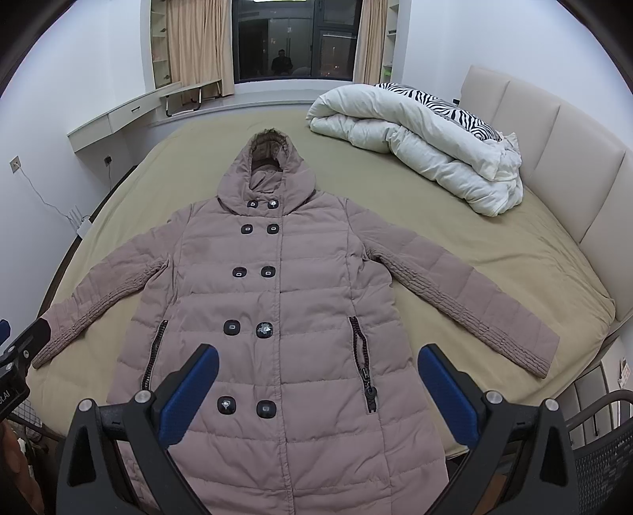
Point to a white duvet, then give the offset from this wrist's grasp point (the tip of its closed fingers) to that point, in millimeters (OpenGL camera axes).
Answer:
[419, 150], offset (409, 532, -709)

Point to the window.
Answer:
[297,40]

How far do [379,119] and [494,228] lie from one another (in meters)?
0.689

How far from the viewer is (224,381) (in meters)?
0.321

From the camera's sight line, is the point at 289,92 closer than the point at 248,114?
No

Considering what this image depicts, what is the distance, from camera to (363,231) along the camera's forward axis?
21.95 inches

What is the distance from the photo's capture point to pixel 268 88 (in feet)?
8.479

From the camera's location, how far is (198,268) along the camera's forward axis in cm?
46.9

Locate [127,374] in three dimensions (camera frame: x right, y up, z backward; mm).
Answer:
(-338, -179, -309)

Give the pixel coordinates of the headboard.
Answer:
[554, 131]

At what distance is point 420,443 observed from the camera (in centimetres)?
26.9

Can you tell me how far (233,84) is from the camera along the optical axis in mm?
2254

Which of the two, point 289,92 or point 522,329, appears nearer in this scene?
point 522,329

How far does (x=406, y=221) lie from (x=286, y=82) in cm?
323.5

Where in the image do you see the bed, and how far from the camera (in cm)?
[494,253], 58.3 cm

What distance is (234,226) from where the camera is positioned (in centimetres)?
56.2

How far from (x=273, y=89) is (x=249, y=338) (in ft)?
11.456

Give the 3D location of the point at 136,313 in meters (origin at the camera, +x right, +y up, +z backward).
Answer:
(-0.366, -0.081, -0.392)

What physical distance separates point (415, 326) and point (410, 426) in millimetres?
182

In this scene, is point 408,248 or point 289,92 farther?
point 289,92

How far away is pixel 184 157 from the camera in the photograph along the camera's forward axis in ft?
2.946
